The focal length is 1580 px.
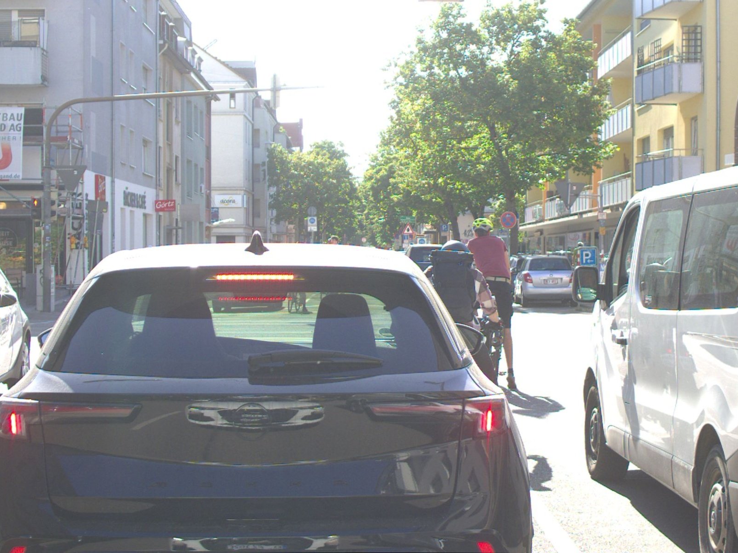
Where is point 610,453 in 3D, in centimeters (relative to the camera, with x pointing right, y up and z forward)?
(161, -117, 1056)

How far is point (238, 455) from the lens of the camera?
14.8 ft

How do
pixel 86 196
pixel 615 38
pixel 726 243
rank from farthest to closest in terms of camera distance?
pixel 615 38, pixel 86 196, pixel 726 243

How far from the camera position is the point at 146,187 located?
5644 centimetres

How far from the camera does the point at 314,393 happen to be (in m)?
4.69

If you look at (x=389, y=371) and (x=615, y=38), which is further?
(x=615, y=38)

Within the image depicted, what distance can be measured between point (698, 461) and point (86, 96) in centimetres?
4102

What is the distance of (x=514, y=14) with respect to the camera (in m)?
57.4

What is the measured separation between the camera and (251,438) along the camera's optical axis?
4.56 meters

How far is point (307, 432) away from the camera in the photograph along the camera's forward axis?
4.81 metres

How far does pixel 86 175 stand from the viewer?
40.0m

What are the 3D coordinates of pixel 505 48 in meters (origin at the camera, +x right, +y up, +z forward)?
(4.95, 8.22, 57.30)

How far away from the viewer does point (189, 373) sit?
4.71m

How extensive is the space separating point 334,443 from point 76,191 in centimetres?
4319

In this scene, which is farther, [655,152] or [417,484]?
[655,152]

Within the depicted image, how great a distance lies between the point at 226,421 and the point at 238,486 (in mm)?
194

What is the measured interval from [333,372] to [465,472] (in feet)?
1.61

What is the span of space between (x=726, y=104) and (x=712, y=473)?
4094 cm

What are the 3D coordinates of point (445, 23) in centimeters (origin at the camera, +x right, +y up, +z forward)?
(271, 895, 5620)

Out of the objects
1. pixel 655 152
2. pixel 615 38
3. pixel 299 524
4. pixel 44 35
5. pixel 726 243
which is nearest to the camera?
pixel 299 524

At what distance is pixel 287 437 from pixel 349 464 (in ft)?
0.80

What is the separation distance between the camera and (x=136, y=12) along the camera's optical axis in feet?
177
